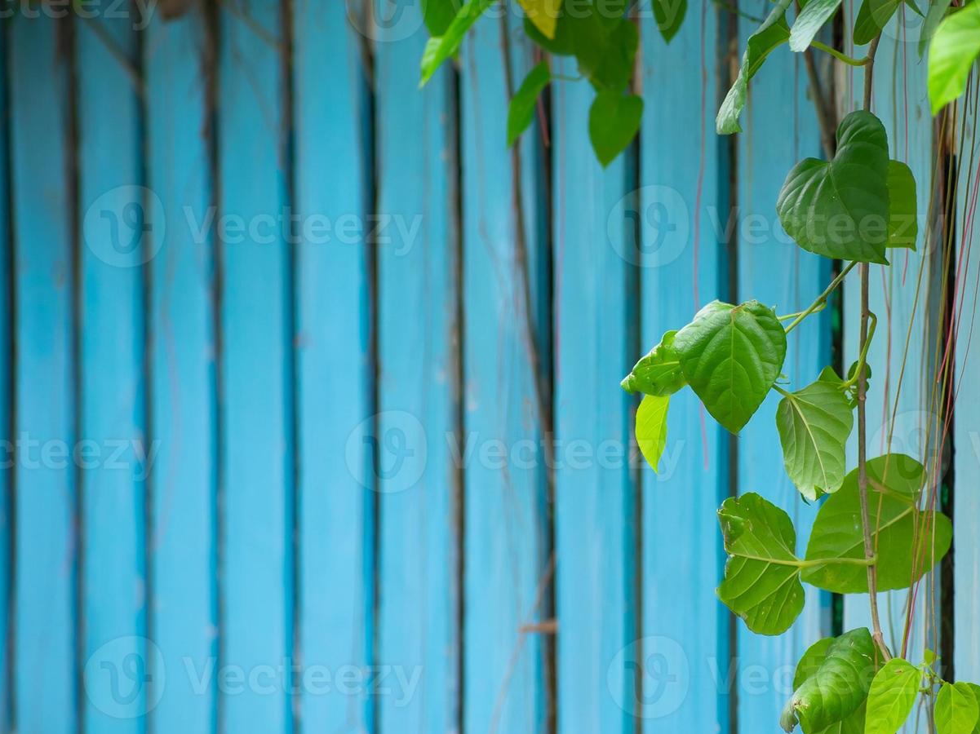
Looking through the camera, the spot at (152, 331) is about 1.4m away.
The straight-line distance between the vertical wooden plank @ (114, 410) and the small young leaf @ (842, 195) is 1.0m.
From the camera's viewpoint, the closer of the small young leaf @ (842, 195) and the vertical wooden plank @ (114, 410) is the small young leaf.
